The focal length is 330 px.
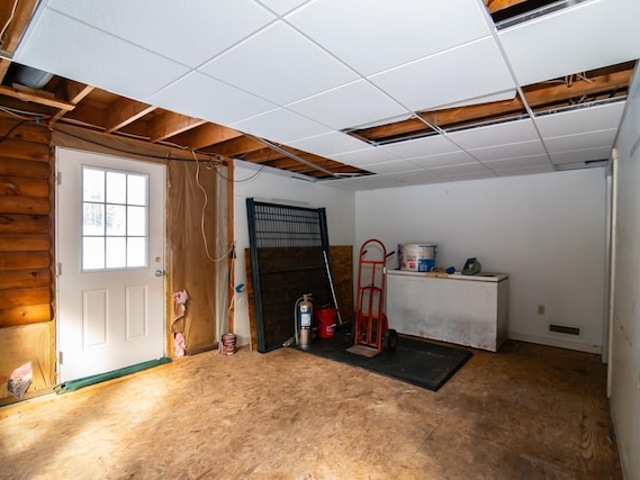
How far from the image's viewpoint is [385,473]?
199 cm

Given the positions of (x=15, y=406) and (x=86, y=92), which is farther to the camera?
(x=15, y=406)

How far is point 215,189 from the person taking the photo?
13.3ft

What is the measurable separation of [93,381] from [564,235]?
5526 millimetres

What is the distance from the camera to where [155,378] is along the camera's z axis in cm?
326

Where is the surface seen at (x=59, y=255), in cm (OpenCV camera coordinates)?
(-233, 14, 289)

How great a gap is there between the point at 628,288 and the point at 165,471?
2.97 metres

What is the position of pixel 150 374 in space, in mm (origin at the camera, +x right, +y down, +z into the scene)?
(-1736, 1376, 3334)

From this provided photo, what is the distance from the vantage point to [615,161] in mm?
2725

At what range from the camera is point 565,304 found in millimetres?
4296

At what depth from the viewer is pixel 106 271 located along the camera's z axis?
3.19 metres

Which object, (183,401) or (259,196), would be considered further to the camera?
(259,196)

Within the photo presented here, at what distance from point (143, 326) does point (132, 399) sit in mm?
825

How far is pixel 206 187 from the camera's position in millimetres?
3972

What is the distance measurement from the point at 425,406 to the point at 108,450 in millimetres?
2363

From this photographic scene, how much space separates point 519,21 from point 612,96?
1.30 m

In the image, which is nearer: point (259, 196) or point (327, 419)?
point (327, 419)

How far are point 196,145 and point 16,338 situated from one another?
2401 mm

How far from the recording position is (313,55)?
5.51 ft

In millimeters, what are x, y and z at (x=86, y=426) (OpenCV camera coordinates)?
(-1741, 1387, 2415)

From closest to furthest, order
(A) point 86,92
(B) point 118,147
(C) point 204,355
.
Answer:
1. (A) point 86,92
2. (B) point 118,147
3. (C) point 204,355

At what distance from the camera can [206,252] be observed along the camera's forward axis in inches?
156

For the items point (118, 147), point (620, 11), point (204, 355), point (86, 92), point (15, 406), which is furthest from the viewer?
point (204, 355)
